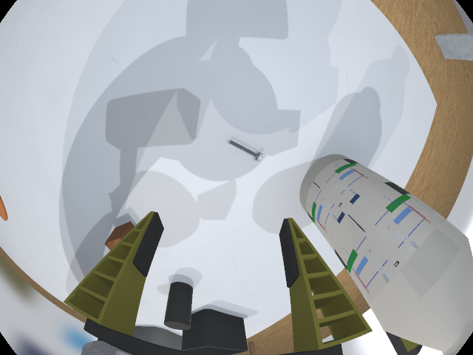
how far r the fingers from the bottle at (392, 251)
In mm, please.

88 mm

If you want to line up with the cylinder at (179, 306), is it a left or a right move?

left

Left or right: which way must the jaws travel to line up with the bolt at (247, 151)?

right

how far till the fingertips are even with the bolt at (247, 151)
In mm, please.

60 mm

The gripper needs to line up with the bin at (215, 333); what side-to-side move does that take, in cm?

left 2.2 cm

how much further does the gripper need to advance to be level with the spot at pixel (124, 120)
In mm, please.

59 mm

